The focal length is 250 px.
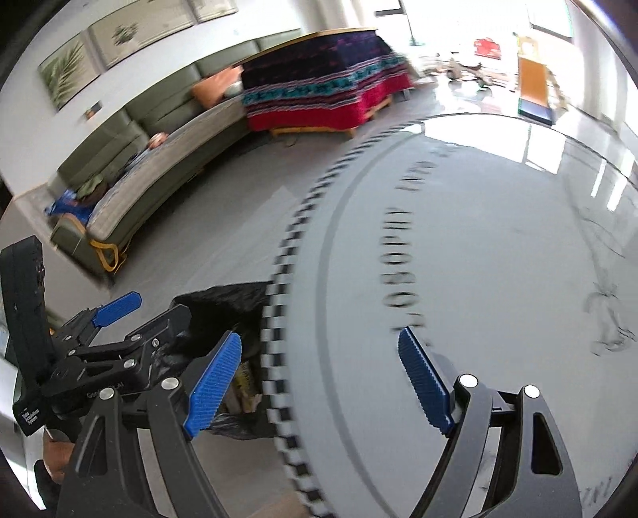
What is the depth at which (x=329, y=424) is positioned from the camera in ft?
0.511

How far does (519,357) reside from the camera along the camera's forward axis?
0.451ft

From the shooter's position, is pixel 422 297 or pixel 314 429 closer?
pixel 314 429

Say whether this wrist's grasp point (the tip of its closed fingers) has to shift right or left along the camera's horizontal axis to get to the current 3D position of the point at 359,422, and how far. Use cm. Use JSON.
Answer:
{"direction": "right", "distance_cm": 2.7}

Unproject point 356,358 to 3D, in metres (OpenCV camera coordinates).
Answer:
(0.028, 0.070, 0.183)

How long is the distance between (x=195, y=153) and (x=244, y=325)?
1.336 metres

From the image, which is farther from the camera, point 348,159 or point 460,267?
point 348,159

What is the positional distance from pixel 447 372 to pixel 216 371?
0.290 feet

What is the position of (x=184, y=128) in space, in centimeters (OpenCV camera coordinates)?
(-97.4, -100.5, 133.0)

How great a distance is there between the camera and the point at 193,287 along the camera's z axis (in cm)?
93.1

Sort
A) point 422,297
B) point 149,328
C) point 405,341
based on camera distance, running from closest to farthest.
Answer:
point 405,341, point 149,328, point 422,297

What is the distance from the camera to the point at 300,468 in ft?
0.452

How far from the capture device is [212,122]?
1307 millimetres

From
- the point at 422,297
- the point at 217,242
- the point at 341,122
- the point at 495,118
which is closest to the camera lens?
the point at 422,297

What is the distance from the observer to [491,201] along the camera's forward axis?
9.27 inches

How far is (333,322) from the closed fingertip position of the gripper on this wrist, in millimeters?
79

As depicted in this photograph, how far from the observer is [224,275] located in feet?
3.011

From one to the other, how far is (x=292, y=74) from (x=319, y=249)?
1374mm

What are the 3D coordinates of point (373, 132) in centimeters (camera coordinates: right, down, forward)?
(32.4, -84.1, 131.4)

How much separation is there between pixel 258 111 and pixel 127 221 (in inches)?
44.68

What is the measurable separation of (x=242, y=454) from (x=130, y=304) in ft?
1.813

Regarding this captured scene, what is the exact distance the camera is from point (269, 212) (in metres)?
1.081

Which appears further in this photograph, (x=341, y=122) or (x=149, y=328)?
(x=341, y=122)

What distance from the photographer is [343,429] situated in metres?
0.151

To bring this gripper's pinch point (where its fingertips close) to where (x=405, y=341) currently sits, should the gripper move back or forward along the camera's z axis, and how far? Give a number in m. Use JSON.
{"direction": "back", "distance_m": 0.022}

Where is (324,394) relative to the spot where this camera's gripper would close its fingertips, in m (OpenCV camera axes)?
(0.002, 0.060, 0.042)

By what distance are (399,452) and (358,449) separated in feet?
0.097
